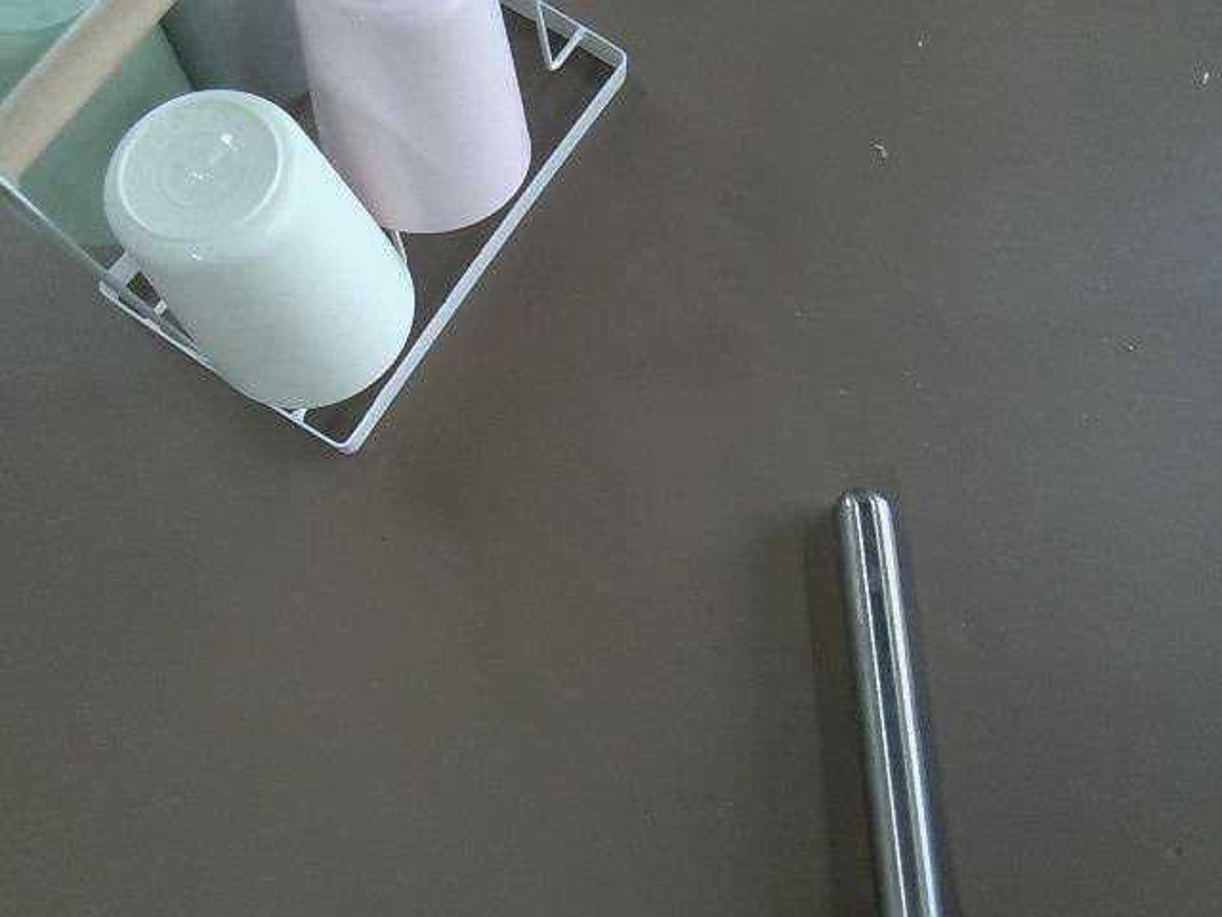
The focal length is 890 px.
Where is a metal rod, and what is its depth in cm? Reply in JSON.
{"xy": [905, 864], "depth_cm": 34.5}
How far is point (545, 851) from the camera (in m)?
0.357
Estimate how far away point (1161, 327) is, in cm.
41.5
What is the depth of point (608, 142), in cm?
42.1
